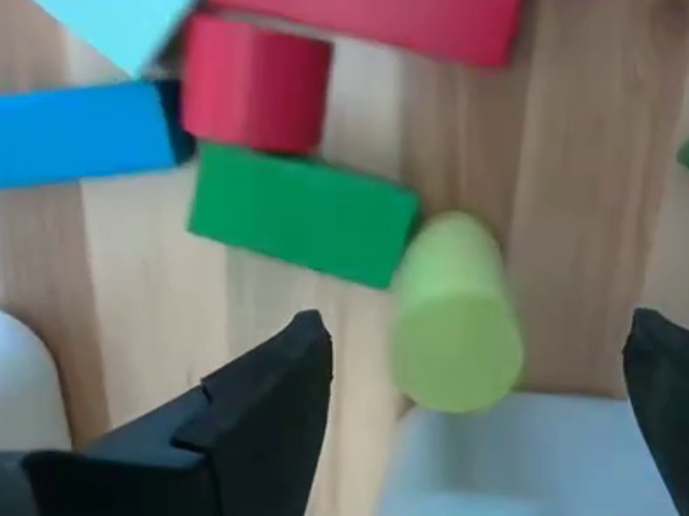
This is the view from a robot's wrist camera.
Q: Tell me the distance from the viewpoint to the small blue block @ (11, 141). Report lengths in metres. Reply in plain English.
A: Measured from the camera, the small blue block @ (11, 141) is 0.151 m away.
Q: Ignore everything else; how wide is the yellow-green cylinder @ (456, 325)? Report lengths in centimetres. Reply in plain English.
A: Edge to edge, the yellow-green cylinder @ (456, 325) spans 2.5 cm.
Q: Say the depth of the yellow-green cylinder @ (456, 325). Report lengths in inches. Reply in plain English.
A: The yellow-green cylinder @ (456, 325) lies at roughly 4.6 in from the camera.
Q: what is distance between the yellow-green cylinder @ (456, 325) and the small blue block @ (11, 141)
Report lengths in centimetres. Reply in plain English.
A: Taking depth into account, the yellow-green cylinder @ (456, 325) and the small blue block @ (11, 141) are 13.1 cm apart.
